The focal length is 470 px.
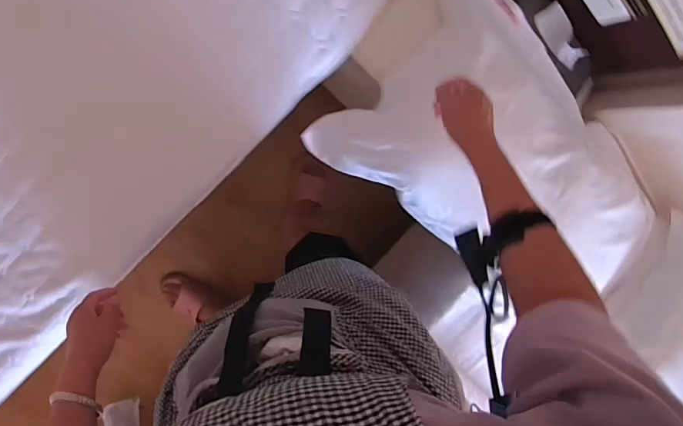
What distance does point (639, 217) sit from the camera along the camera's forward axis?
2.977 feet

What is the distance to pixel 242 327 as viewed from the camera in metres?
0.54

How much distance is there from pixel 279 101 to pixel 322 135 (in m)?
0.12

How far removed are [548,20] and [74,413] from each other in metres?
1.00

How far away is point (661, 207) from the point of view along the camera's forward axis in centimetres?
99.7

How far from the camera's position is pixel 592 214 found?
0.81m

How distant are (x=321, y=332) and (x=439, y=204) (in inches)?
14.42

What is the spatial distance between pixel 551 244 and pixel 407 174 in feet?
1.25

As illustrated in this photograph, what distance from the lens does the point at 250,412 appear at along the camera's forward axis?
274mm

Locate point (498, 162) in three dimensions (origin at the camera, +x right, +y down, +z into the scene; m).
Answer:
(0.182, -0.052, 0.522)

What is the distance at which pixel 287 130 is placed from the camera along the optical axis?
1285 mm

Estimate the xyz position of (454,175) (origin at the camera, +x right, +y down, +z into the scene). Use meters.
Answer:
(0.185, -0.056, 0.757)

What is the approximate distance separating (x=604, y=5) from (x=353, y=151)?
1.814 feet

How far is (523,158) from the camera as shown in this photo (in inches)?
29.11

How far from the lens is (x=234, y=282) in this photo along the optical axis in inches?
50.08

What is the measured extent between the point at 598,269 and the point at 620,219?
11.6cm

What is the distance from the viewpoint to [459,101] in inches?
22.49

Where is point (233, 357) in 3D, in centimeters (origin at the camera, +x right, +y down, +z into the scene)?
(-11.3, 16.3, 49.7)
